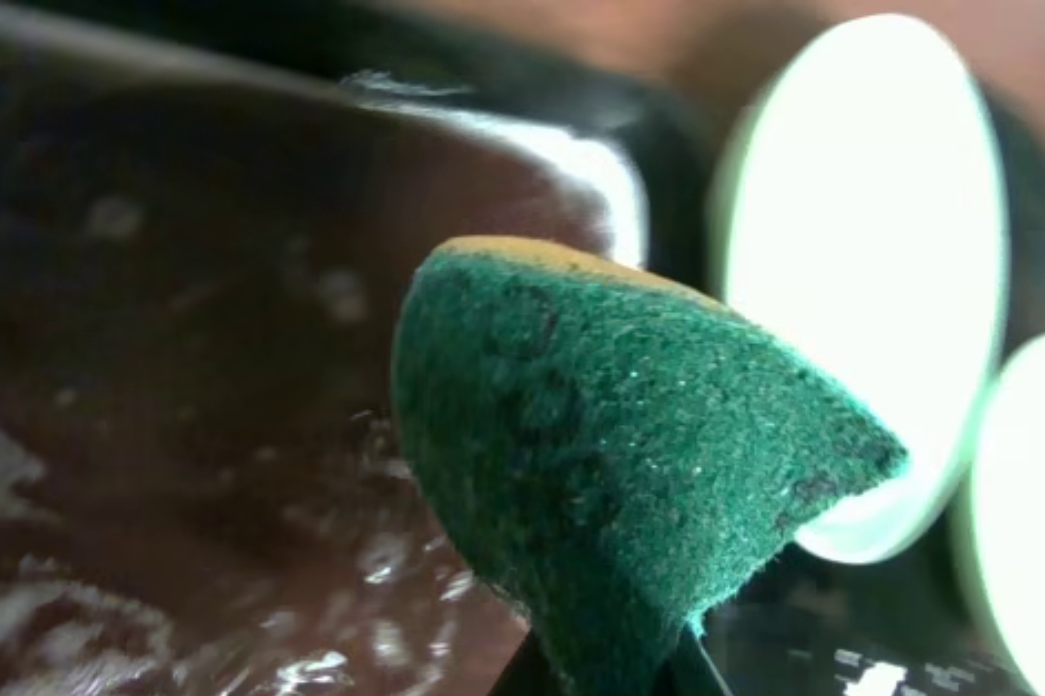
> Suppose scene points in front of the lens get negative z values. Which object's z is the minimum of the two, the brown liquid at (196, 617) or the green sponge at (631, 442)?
The brown liquid
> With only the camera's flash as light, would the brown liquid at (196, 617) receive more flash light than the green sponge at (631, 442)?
No
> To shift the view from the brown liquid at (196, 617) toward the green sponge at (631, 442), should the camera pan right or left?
Right
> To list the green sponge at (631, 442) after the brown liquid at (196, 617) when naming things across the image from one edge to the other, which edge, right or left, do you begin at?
Left
